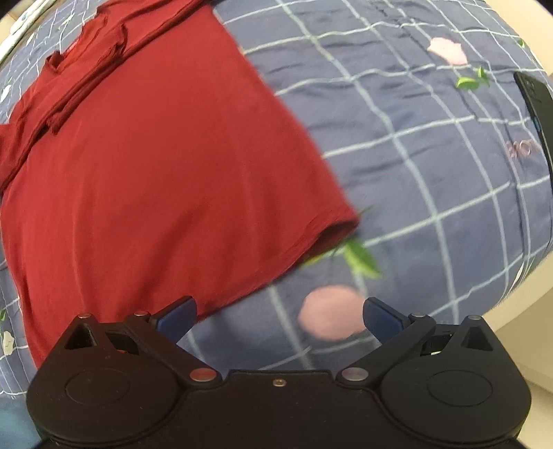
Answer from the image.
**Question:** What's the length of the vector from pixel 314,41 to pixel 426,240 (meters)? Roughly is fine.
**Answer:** Straight line: 0.20 m.

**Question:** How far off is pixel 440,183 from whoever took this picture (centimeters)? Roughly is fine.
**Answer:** 16 cm.

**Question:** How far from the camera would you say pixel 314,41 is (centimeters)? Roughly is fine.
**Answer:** It's 19 cm away.

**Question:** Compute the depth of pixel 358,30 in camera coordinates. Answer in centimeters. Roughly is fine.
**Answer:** About 19 cm from the camera.

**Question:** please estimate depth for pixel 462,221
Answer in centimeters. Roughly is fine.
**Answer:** 16 cm from the camera.

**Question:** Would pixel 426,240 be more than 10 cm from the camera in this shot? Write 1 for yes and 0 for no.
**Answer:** 1

